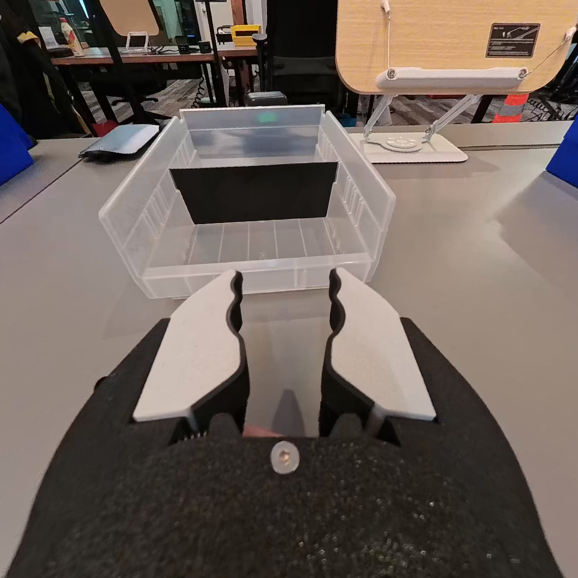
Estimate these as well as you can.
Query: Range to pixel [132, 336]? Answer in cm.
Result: 22.1 cm
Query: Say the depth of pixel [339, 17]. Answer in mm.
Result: 343 mm
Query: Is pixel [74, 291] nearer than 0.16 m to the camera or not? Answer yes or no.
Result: no
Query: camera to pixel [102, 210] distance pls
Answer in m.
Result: 0.169 m
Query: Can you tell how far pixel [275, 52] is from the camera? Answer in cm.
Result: 142.5 cm
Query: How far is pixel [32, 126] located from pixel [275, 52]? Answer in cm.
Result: 131.7 cm
